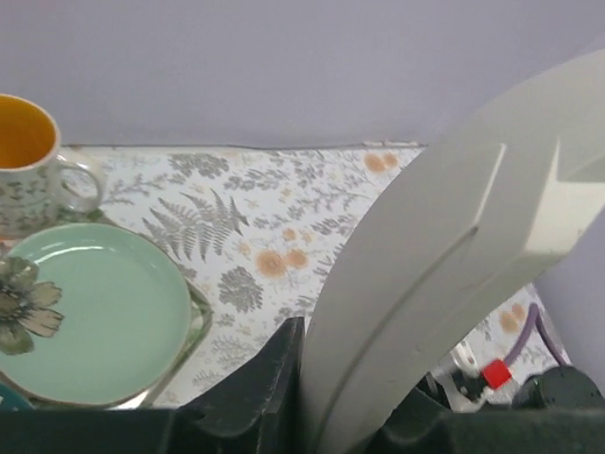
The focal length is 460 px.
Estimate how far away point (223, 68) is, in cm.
54.8
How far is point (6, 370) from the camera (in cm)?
41.0
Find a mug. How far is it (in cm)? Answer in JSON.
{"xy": [15, 192], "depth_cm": 41.5}
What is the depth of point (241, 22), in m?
0.498
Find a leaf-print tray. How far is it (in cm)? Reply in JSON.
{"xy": [201, 314], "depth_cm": 54.0}
